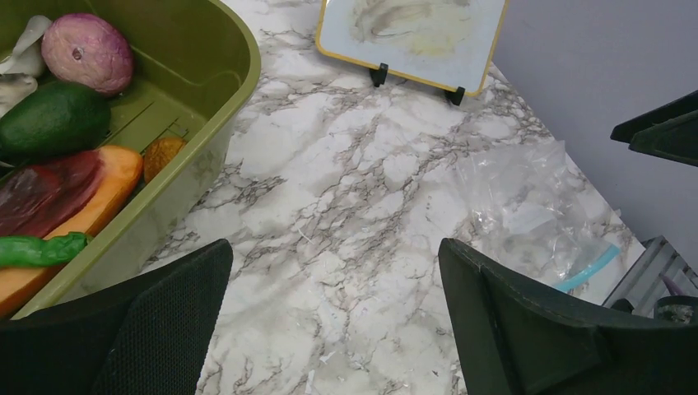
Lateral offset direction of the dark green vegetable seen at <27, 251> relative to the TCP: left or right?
For alignment with the dark green vegetable seen at <27, 251>, the direction of travel is left.
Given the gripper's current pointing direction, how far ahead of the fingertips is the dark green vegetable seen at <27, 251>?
Along where the gripper points, the separation between its tips and the dark green vegetable seen at <27, 251> is 2.1 in.
